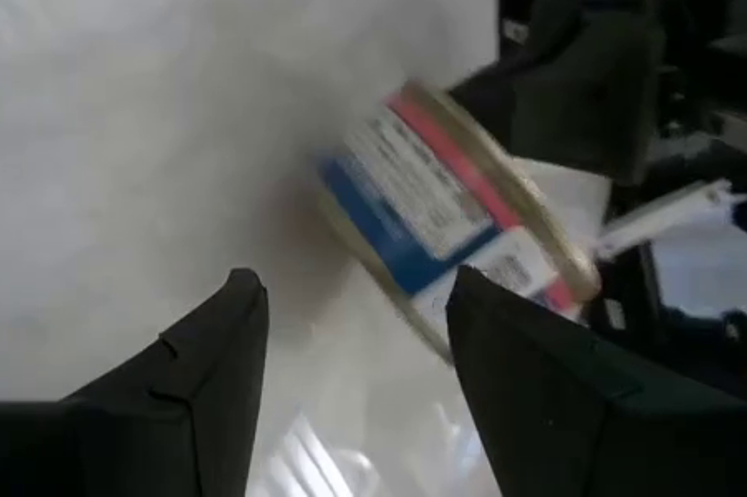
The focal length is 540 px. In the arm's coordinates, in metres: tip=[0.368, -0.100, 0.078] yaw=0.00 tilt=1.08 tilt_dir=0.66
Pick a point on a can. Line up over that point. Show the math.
Can: at (451, 216)
Where the gripper would land: (168, 304)
Error right in the image ≈ 0.038 m
Error up in the image ≈ 0.022 m
Image right, in the arm's axes = (cos(yaw), sin(yaw)) = (cos(0.00), sin(0.00)) = (1.000, 0.000)
Image up, in the arm's axes = (-sin(yaw), cos(yaw)) = (0.000, 1.000)
Move = error right × image right + error up × image up = 0.038 × (1.000, 0.000) + 0.022 × (0.000, 1.000) = (0.038, 0.022) m
Goal = tip + move = (0.368, -0.100) + (0.038, 0.022) = (0.406, -0.078) m
Length of the move = √(0.038² + 0.022²) = 0.044 m
Lined up before the move (within 0.02 m)? 0.044 ≥ 0.02, so no
